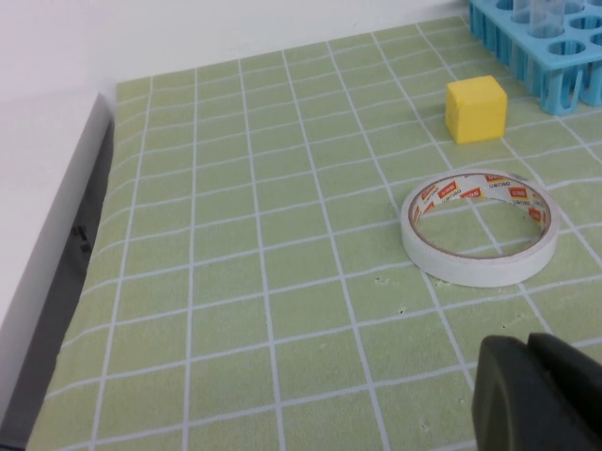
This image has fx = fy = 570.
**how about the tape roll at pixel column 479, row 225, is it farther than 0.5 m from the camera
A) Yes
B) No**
B

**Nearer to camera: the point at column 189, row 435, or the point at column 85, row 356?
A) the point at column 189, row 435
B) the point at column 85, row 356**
A

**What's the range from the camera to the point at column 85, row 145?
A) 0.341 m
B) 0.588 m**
B

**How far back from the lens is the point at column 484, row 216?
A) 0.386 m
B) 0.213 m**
A

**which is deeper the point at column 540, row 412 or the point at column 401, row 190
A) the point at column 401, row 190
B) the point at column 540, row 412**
A

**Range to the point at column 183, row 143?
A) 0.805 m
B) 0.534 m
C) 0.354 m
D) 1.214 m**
B

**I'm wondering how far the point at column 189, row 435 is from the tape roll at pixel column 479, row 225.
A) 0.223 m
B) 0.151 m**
A

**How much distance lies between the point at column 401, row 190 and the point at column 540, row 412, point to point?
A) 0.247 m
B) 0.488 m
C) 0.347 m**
C

